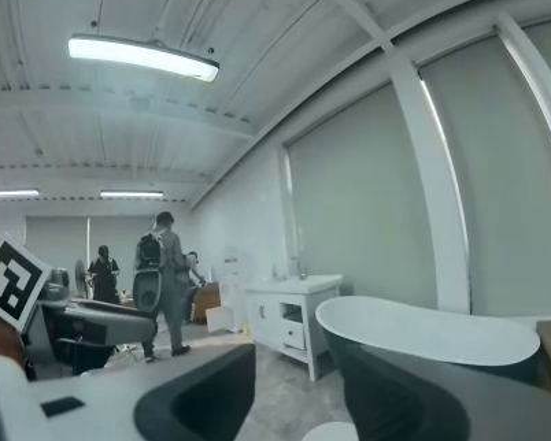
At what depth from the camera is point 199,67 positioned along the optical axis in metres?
1.455

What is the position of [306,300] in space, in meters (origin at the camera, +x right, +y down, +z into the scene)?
(0.231, 0.613, 1.492)

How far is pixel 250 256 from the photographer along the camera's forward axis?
3.118 metres

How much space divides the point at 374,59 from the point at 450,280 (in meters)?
1.974

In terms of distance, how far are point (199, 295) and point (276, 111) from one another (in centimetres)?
317.8

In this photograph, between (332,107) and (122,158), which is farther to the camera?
(122,158)

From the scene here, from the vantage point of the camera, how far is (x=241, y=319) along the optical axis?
2863mm

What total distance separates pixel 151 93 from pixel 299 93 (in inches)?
63.23

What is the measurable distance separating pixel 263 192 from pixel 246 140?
84.7 cm

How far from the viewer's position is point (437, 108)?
128.0 centimetres

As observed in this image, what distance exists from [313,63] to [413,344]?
103.90 inches

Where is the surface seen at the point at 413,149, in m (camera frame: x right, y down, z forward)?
(1.107, -0.606, 1.457)

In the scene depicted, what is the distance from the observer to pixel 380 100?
1.695 meters

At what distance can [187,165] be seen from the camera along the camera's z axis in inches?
147.83

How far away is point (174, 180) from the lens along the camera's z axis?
3840mm

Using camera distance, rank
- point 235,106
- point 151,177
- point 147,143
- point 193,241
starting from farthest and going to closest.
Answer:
point 193,241
point 151,177
point 147,143
point 235,106

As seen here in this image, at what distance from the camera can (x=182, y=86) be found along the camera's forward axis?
199.7cm

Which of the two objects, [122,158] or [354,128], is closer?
[354,128]

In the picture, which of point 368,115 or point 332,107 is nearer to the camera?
point 368,115

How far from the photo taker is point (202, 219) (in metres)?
5.096

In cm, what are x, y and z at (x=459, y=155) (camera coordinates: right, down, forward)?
(132.9, -52.0, 116.5)

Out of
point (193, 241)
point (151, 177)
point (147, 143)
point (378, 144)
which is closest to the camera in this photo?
point (378, 144)

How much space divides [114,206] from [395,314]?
230.69 inches
